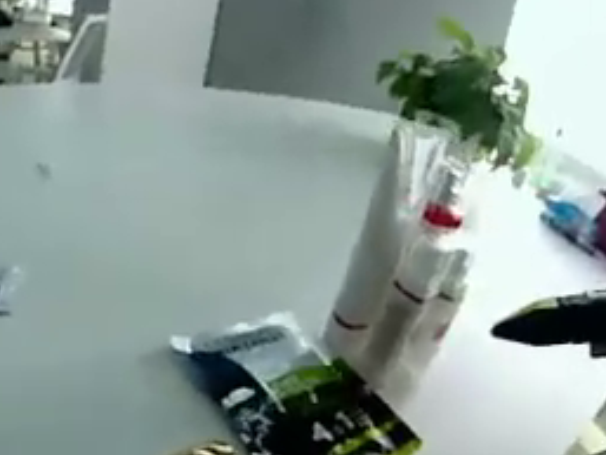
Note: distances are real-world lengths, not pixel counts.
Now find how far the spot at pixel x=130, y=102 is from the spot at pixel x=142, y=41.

I'd say 2068 mm.

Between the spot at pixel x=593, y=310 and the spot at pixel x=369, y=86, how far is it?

About 2940 mm, straight-line.

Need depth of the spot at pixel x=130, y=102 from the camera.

About 1011 mm from the camera.

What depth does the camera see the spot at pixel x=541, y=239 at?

That's 970 mm.

